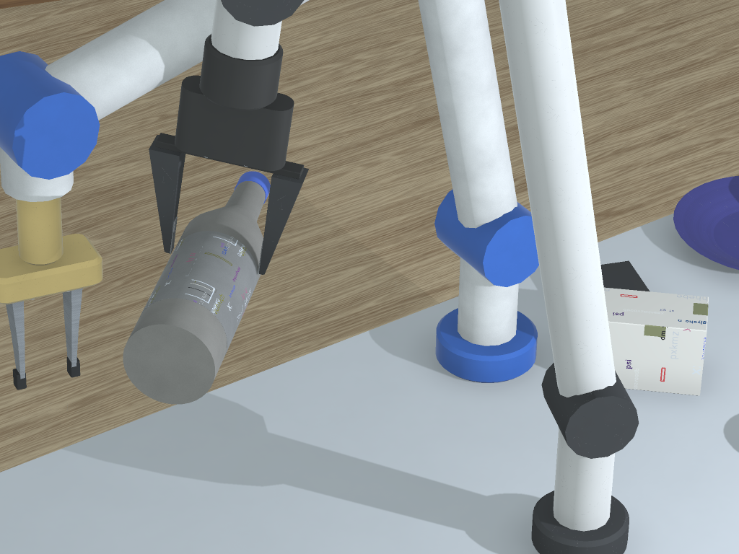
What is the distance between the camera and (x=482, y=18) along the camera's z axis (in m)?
2.22

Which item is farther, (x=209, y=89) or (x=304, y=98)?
(x=304, y=98)

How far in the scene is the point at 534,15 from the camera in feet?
6.16

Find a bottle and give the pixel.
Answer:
(199, 299)

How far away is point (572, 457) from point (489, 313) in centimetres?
31.3

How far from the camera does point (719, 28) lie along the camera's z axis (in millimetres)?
4691

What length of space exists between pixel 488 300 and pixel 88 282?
490 millimetres

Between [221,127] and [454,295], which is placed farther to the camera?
[454,295]

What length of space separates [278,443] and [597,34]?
8.081 ft

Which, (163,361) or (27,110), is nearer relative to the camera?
(163,361)

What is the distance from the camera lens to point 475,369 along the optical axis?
243.7 cm

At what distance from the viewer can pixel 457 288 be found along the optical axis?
12.681ft

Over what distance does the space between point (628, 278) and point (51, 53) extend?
223.2cm

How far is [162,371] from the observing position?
1848 millimetres

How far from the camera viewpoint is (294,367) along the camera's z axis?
8.101 ft

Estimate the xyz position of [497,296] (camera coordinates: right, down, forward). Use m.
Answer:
(0.134, 0.021, 2.413)

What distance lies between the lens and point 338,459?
7.659 ft

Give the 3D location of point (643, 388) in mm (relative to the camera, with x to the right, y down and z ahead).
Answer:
(289, 118, 2438)
